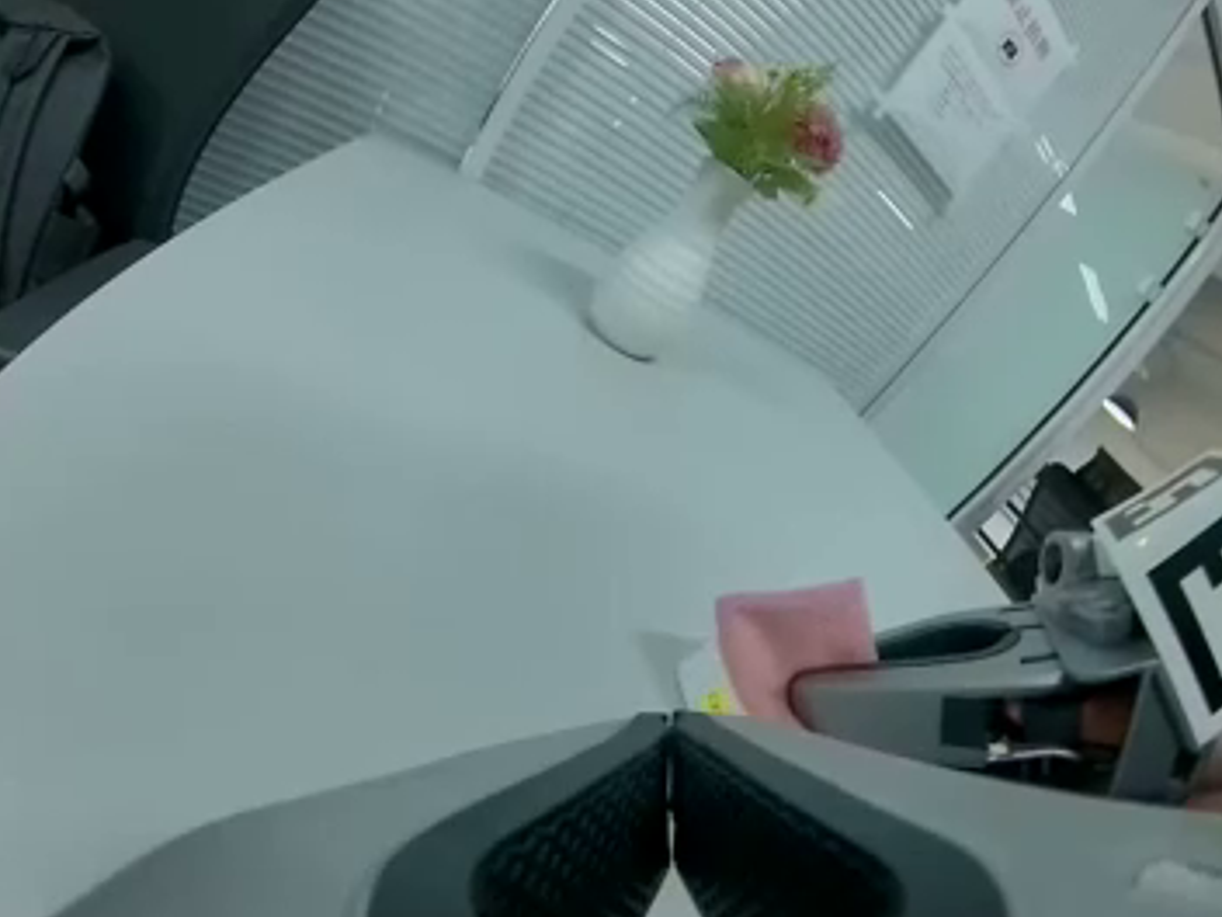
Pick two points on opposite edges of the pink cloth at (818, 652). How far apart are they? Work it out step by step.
Real size: about 6.2 cm
Edge pixels: (725, 664), (873, 646)
Apparent size = sqrt((873 - 725)^2 + (664 - 646)^2) = 149 px
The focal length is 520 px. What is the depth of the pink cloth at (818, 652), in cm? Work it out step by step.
Distance = focal length * real size / apparent size = 520 * 6.2 / 149 = 21.6 cm
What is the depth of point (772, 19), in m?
0.716
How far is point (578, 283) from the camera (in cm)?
61.3
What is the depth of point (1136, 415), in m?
4.057
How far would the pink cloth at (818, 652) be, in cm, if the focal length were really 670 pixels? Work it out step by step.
Distance = focal length * real size / apparent size = 670 * 6.2 / 149 = 27.9 cm
